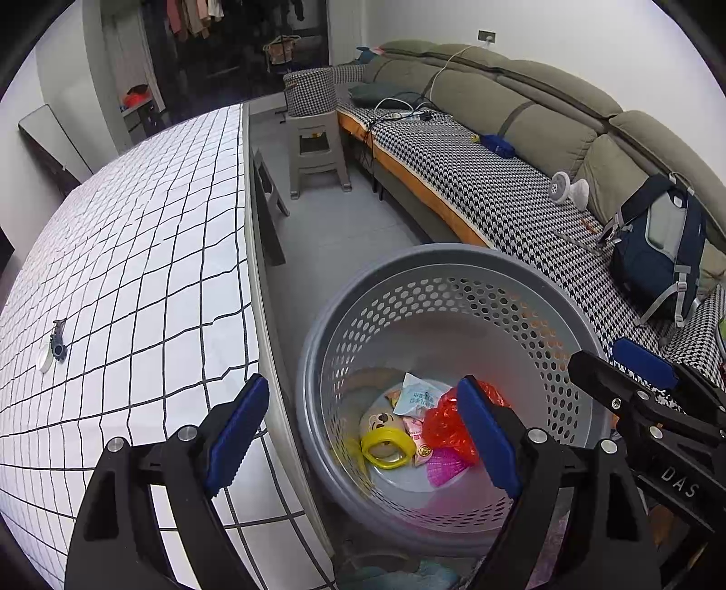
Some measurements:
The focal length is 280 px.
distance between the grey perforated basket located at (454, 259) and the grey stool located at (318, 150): 1.504 m
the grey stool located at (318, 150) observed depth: 1.447 m
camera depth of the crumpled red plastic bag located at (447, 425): 0.324 m
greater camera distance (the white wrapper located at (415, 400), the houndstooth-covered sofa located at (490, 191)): the houndstooth-covered sofa
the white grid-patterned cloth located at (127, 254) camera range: 0.246 m
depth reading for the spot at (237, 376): 0.157 m
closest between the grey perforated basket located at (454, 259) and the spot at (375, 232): the grey perforated basket located at (454, 259)
